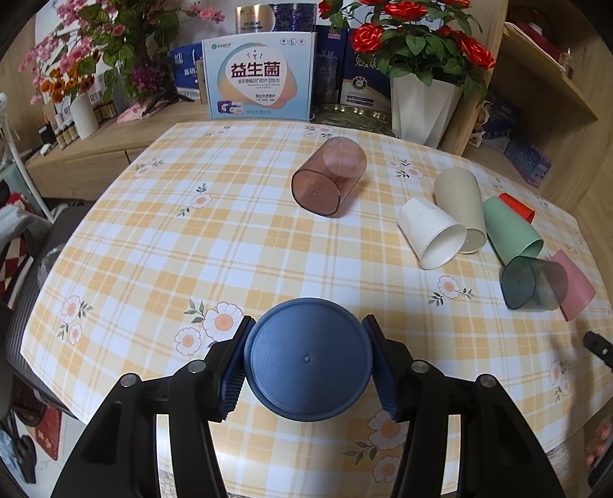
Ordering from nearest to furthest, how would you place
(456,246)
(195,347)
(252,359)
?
(252,359) → (195,347) → (456,246)

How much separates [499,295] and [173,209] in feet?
1.482

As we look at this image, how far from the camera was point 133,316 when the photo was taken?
199 millimetres

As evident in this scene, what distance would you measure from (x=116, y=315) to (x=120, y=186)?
0.264 m

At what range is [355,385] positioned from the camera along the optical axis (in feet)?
0.265

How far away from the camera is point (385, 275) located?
0.250 m

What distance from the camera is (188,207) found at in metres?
0.299

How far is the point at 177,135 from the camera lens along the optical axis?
45.3cm

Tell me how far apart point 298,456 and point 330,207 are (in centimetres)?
25.6

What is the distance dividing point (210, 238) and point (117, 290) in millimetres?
130

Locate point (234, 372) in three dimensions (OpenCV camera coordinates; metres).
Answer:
(-0.027, 0.046, 0.080)

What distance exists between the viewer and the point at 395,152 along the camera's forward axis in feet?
1.414

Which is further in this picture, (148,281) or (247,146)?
(247,146)

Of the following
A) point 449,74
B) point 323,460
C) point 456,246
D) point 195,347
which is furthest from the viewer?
point 449,74

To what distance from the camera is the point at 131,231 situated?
0.881 ft

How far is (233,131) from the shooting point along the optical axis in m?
0.451

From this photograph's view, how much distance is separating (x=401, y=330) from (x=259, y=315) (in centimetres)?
13.5

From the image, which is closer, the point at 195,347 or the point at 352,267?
the point at 195,347

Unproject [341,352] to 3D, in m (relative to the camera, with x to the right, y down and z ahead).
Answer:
(0.014, 0.040, 0.089)

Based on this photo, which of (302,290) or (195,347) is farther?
(302,290)

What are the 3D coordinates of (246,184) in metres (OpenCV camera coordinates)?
(-0.086, -0.092, 0.333)

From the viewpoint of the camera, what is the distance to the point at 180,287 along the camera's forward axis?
8.89 inches

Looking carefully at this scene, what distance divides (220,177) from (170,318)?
0.224 metres
